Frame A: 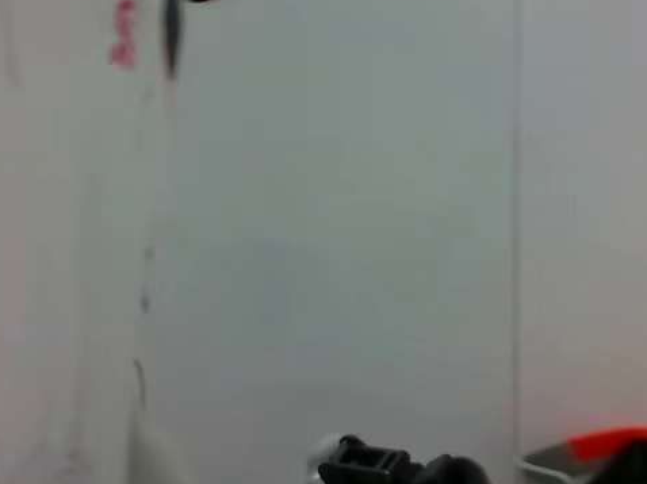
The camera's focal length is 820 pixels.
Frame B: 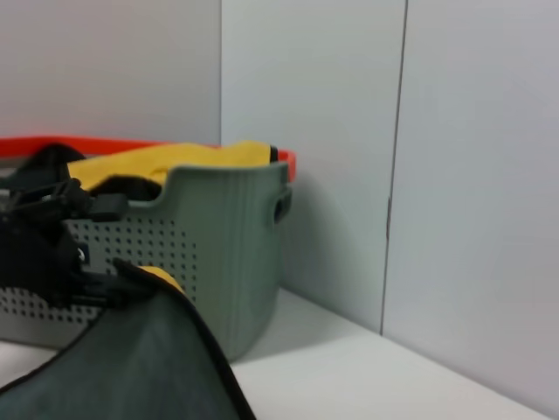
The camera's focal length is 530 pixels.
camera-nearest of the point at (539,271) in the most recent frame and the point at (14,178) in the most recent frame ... point at (539,271) in the most recent frame
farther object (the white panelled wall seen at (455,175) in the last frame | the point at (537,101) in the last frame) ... white panelled wall seen at (455,175) in the last frame
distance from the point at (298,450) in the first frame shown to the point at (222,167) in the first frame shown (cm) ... 30.9
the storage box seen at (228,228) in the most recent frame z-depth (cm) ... 48.5
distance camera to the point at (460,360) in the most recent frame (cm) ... 52.9
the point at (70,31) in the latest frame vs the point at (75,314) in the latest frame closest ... point at (75,314) in the latest frame
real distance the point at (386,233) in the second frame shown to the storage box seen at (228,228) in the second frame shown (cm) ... 19.7
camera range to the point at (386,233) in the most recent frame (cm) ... 59.2
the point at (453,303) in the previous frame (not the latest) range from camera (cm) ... 87.2
